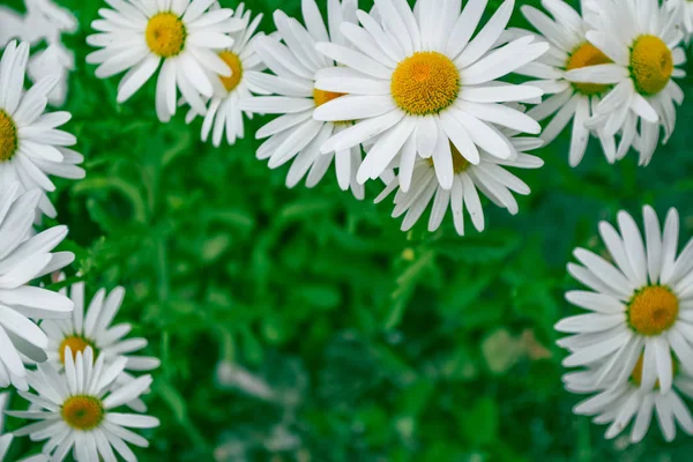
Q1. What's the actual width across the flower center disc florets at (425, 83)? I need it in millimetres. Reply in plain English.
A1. Roughly 19 millimeters.

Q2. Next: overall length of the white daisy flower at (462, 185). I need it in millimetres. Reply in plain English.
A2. Around 53 millimeters long.

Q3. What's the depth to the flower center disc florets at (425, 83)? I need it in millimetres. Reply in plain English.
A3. The camera is 317 millimeters from the flower center disc florets at (425, 83).

